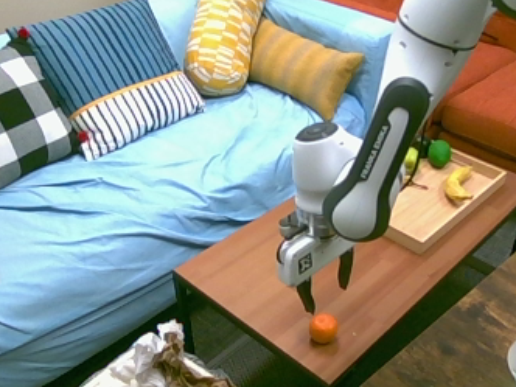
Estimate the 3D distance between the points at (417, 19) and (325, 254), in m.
0.441
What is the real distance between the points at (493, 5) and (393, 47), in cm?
13.1
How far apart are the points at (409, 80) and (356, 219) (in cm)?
20.6
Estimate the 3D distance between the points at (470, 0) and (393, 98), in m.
0.146
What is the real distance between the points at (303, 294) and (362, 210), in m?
0.287
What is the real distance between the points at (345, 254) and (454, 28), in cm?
48.5
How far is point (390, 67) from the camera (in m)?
0.802
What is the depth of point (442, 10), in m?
0.744
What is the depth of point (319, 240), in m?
1.027
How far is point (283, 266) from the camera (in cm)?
100.8
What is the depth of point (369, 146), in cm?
82.0
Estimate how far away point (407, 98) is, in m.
0.781
